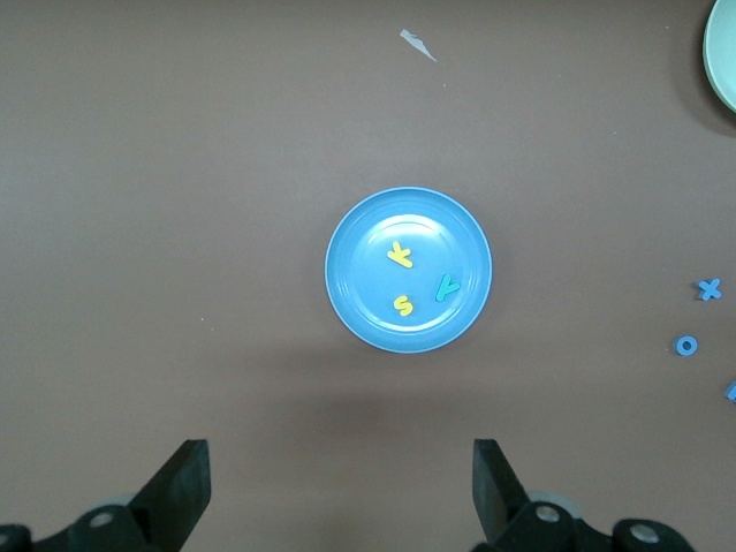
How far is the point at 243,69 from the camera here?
54.5 centimetres

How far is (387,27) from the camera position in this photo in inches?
21.11

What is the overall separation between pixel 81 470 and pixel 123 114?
18.39 inches

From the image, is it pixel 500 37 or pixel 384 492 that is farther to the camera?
pixel 384 492

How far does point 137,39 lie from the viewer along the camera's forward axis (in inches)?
21.53

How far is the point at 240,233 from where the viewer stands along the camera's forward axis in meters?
0.559

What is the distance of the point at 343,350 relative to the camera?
56.5cm

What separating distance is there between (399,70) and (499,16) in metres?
0.135

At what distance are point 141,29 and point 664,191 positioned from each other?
0.668m

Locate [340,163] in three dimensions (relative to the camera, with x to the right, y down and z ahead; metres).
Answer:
(-0.034, -0.138, 0.549)

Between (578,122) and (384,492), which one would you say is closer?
(578,122)

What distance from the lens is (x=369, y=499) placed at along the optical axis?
577 mm

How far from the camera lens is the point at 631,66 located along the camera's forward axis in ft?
1.735

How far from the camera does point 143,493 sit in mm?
116

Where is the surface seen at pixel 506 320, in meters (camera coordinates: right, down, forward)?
(0.172, 0.056, 0.555)

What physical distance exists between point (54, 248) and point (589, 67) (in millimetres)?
700

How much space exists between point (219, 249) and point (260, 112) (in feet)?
0.579

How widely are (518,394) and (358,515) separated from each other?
0.262m

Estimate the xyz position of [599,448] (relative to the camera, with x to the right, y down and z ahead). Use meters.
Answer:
(0.296, 0.221, 0.562)

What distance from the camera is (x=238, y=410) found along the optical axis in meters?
0.575
